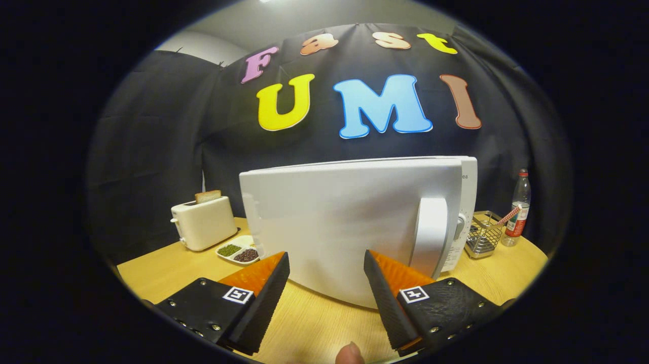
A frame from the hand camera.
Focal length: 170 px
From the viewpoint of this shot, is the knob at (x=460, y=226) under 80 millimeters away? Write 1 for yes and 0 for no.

0

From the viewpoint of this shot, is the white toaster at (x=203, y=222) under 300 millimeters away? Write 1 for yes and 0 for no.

0

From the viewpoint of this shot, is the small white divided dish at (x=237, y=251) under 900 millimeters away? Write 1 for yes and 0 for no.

1

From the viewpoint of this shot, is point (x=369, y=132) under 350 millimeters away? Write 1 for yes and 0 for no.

0

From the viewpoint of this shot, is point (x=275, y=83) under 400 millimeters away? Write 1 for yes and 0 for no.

0

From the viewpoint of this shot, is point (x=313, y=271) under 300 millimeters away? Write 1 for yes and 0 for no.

1

